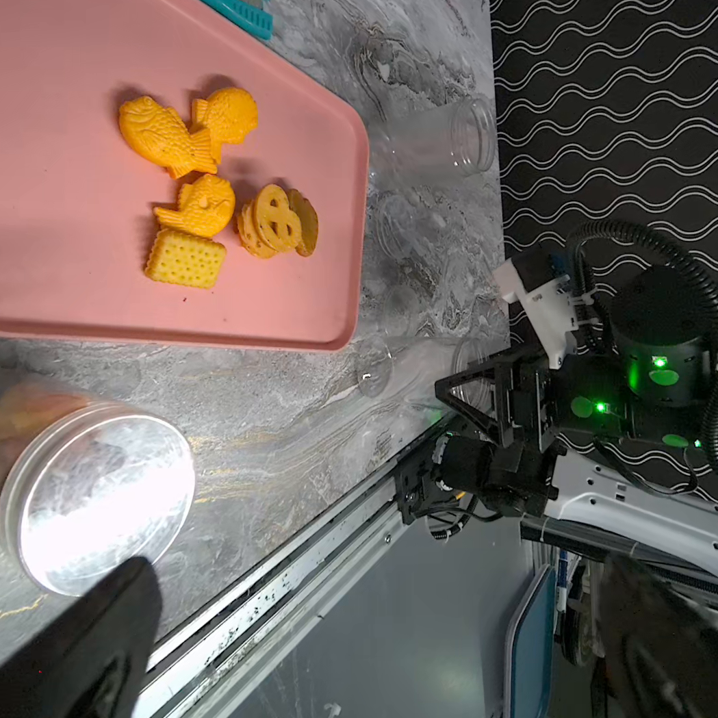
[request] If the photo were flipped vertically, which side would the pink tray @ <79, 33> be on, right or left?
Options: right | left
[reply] left
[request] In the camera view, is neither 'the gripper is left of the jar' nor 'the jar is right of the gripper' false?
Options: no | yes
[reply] no
